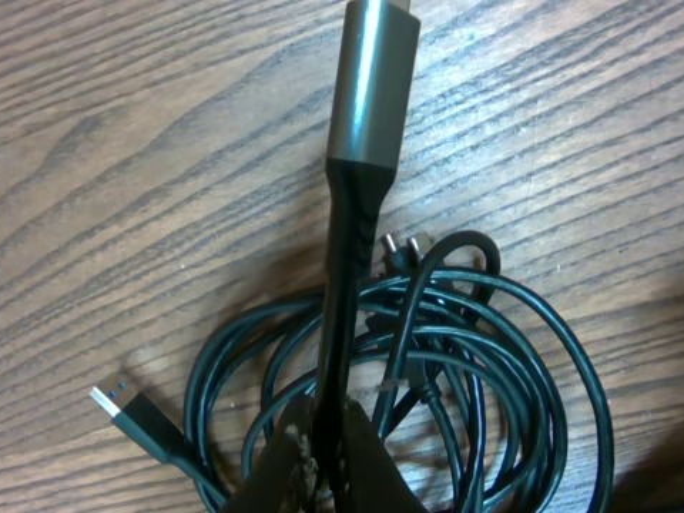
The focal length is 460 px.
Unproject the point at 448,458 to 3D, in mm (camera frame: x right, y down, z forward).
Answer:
(42, 80, 182)

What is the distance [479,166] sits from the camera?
167 millimetres

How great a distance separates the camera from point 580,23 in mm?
159

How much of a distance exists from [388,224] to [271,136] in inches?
2.11

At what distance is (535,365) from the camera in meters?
0.16

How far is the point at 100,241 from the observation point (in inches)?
6.99

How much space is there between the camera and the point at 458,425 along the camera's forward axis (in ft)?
0.59

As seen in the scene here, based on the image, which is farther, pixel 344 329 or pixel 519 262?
pixel 519 262

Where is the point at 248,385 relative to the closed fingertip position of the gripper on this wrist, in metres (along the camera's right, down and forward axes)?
(-0.034, 0.017, 0.087)

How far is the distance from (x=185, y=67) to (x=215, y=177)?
4.1 centimetres

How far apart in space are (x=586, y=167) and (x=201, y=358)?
0.16 m

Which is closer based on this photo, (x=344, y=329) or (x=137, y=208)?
(x=344, y=329)

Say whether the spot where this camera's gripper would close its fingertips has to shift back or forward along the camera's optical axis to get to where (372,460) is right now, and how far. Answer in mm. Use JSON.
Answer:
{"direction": "back", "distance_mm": 29}

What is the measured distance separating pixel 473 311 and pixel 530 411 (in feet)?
0.14

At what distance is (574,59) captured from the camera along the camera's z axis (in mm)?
161

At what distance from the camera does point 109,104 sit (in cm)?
17.0

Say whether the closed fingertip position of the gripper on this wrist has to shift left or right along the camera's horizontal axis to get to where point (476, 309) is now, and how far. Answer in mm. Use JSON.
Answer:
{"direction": "right", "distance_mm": 48}

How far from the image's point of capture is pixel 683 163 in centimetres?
16.4

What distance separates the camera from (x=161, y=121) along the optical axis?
17.0cm

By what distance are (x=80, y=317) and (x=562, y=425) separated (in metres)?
0.19

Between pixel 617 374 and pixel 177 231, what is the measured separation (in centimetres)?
17.5

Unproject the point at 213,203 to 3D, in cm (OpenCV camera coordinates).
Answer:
(-4.9, -2.0, 17.3)

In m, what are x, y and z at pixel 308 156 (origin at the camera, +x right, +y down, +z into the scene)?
(-0.012, -0.037, 0.170)

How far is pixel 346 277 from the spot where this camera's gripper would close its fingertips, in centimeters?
3.4

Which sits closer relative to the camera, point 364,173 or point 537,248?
point 364,173
